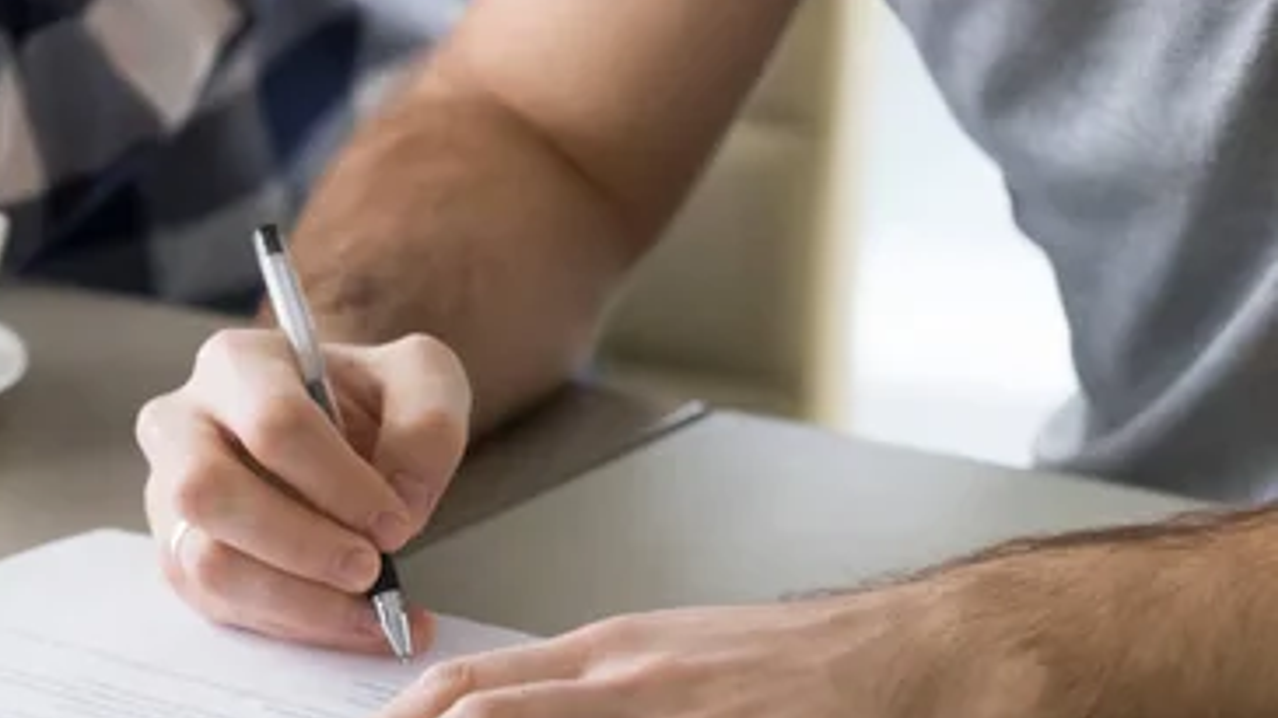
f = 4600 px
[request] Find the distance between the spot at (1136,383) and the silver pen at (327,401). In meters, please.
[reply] 0.41
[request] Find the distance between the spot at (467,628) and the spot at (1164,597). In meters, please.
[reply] 0.21
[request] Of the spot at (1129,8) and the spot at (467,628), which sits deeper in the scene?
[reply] spot at (1129,8)
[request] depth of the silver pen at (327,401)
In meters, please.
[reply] 1.40
